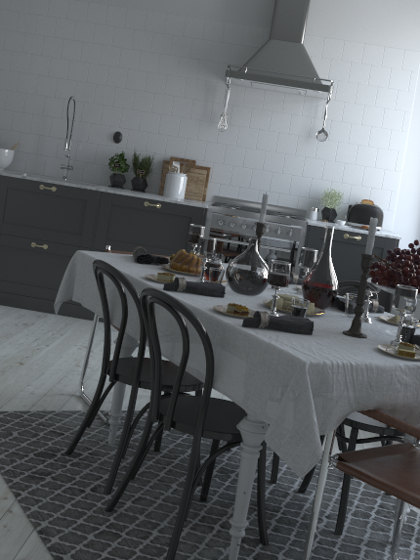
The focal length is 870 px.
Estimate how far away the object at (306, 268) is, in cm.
398.3
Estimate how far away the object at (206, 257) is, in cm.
375.0
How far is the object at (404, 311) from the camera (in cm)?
305.2
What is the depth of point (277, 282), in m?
3.183
